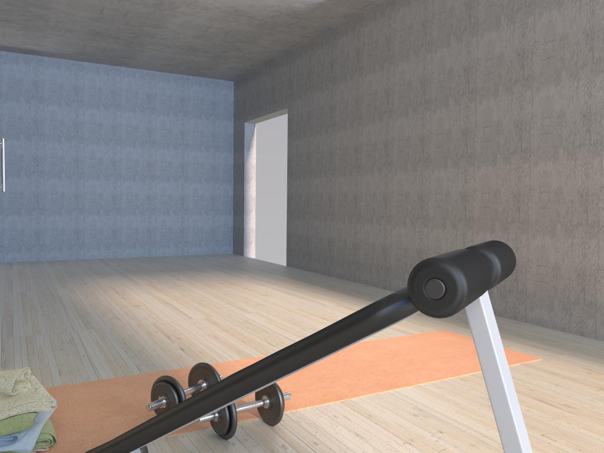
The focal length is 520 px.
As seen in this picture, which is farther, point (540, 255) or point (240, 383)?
point (540, 255)

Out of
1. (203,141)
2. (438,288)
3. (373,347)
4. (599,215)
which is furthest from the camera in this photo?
(203,141)

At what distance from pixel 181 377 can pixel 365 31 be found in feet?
13.4

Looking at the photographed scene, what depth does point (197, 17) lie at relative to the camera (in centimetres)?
552

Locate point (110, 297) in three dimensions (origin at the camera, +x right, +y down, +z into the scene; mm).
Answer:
(-1635, 607, 4469)

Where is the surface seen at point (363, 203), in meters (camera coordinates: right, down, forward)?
(0.62, -0.24, 5.35)

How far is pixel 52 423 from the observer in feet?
6.01

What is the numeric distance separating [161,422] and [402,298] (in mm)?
549

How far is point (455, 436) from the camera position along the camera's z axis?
6.07 ft

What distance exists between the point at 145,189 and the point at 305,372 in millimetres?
5893

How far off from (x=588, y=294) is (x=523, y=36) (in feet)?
5.94

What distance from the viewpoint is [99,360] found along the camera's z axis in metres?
2.70

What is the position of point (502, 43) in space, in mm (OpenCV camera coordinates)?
(1462, -1337, 3818)

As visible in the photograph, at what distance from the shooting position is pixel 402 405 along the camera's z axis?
7.00ft

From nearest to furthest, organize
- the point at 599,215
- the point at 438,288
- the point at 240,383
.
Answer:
the point at 438,288
the point at 240,383
the point at 599,215

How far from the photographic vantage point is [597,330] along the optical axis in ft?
10.6

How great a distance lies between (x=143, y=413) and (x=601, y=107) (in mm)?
3062

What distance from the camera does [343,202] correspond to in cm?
566

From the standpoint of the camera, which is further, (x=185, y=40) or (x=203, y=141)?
(x=203, y=141)

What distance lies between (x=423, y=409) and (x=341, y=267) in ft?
11.9

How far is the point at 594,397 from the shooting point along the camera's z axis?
2252 millimetres

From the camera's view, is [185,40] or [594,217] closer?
[594,217]

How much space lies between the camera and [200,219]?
27.0 ft
